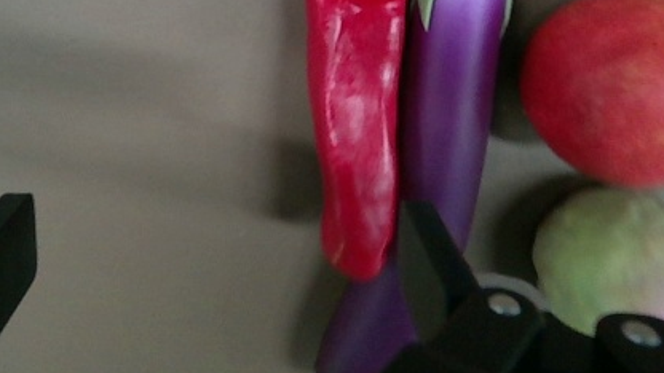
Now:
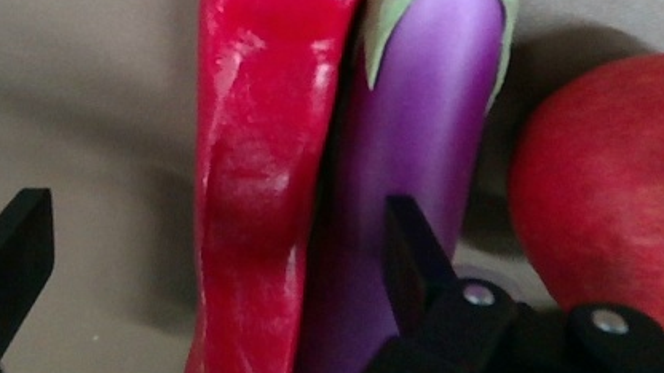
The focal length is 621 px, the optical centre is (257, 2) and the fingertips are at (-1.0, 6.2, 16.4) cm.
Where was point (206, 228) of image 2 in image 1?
[328, 133]
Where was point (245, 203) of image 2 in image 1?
[353, 113]
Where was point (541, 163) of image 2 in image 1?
[538, 66]
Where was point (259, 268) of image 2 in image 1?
[366, 154]
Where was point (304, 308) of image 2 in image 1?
[396, 178]
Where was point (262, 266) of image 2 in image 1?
[368, 152]
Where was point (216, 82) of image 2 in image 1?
[326, 36]
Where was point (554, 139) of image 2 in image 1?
[545, 50]
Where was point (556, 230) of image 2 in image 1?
[550, 103]
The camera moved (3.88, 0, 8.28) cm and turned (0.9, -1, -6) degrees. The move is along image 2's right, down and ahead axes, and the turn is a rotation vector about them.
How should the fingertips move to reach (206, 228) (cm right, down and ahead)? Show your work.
In image 1: (328, 133)
Lens distortion: small
With the camera's turn undone = (328, 133) rotated by (-0.9, 1, 6) degrees = (325, 151)
Disparity in x = 325 - 206 = 119 px
Pixels from centre = 325 - 257 = 68 px
Depth = (focal length * move right - pixels from centre * move ahead) / disparity = (621 * 3.88 - 68 * 8.28) / 119 = (2409.48 - 563.04) / 119 = 1846.44 / 119 = 15.5 cm
Right of the camera = (x - centre x) * depth / focal length = (206 - 257) * 15.5 / 621 = -1.3 cm
Down from the camera = (y - centre y) * depth / focal length = (228 - 2) * 15.5 / 621 = 5.6 cm
Offset = (right, down, depth) - fingertips = (-1.3, 5.6, 15.5) - (-1.0, 6.2, 16.4) = (-0.3, -0.6, -0.9) cm
Would the fingertips close on that exact spot? yes
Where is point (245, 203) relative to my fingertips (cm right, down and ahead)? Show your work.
In image 1: (353, 113)
Lens distortion: small
With the camera's turn undone = (353, 113) rotated by (-0.9, 1, 6) degrees = (352, 133)
Disparity in x = 352 - 245 = 107 px
Pixels from centre = 352 - 257 = 95 px
Depth = (focal length * move right - pixels from centre * move ahead) / disparity = (621 * 3.88 - 95 * 8.28) / 107 = (2409.48 - 786.6) / 107 = 1622.88 / 107 = 15.2 cm
Right of the camera = (x - centre x) * depth / focal length = (245 - 257) * 15.2 / 621 = -0.3 cm
Down from the camera = (y - centre y) * depth / focal length = (203 - 2) * 15.2 / 621 = 4.9 cm
Offset = (right, down, depth) - fingertips = (-0.3, 4.9, 15.2) - (-1.0, 6.2, 16.4) = (0.7, -1.3, -1.2) cm
Would the fingertips close on that exact spot? maybe
